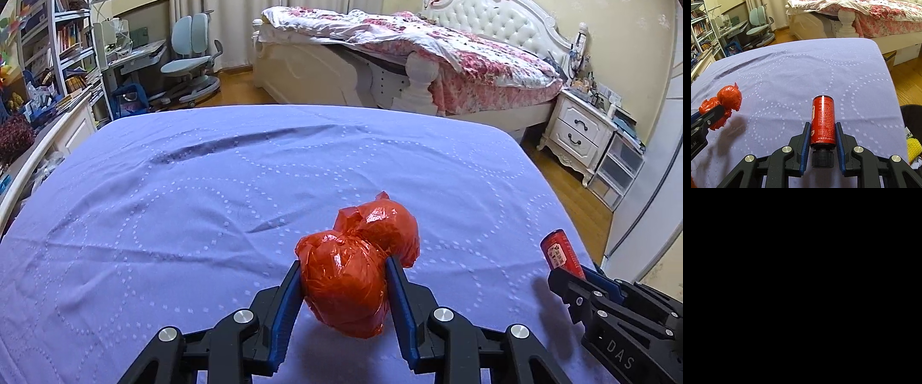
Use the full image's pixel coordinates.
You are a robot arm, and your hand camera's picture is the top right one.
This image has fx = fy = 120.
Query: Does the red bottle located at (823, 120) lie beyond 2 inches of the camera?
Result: Yes
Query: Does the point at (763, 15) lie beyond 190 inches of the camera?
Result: No
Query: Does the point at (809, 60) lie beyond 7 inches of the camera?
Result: Yes
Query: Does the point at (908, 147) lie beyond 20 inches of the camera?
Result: No
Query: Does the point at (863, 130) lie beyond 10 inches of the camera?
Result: No
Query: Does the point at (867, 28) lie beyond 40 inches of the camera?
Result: No
